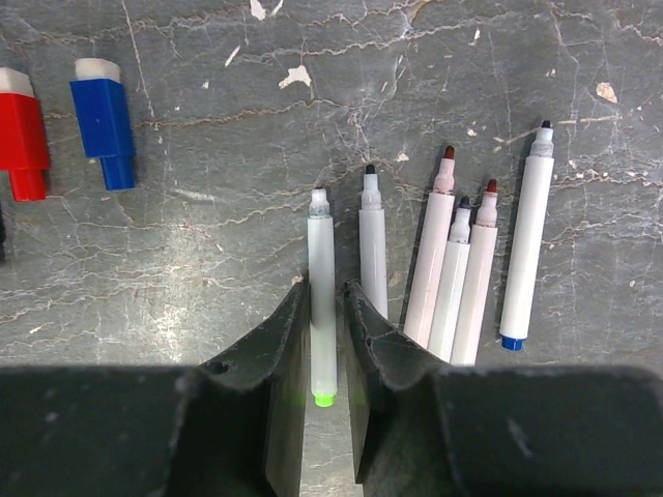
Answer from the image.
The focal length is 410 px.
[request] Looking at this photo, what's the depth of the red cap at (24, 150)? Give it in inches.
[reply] 5.0 inches.
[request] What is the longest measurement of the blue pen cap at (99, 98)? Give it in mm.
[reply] 34 millimeters.
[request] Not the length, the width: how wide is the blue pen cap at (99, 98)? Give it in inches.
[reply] 0.6 inches.
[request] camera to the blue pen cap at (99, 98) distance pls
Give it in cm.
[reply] 12.5 centimeters.
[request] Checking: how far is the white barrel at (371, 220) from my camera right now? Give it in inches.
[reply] 5.6 inches.
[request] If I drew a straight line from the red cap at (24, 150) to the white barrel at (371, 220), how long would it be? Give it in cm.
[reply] 11.5 centimeters.
